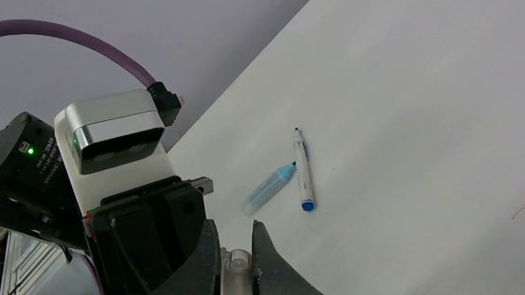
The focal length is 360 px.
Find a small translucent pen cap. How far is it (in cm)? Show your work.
Position in the image: (281, 175)
Endpoints: (243, 212), (294, 164)
Apparent size = sqrt((294 - 243)^2 + (212 - 164)^2) = 70 px
Real size: about 10.0 cm
Distance from the camera = focal length * real size / apparent size = 360 * 10.0 / 70 = 51.4 cm
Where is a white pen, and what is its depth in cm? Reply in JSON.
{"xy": [305, 186], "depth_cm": 46.3}
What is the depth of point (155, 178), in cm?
21.7
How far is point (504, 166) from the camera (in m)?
0.337
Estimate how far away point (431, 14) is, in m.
0.481
